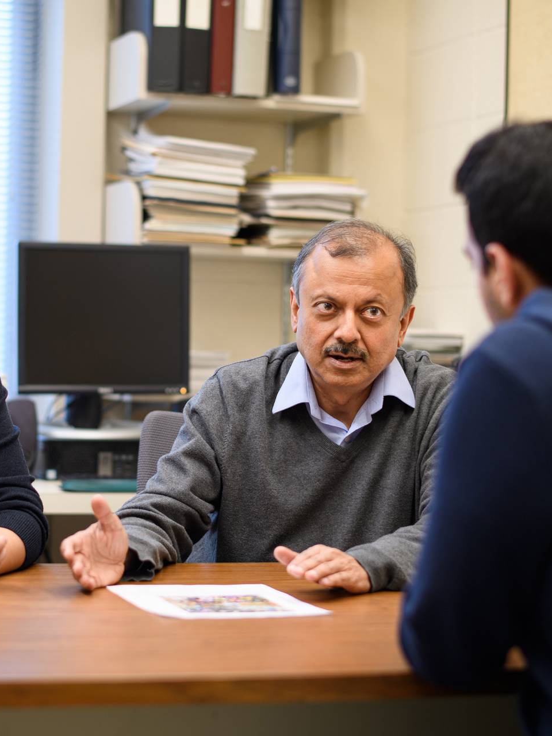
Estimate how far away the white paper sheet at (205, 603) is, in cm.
133.5
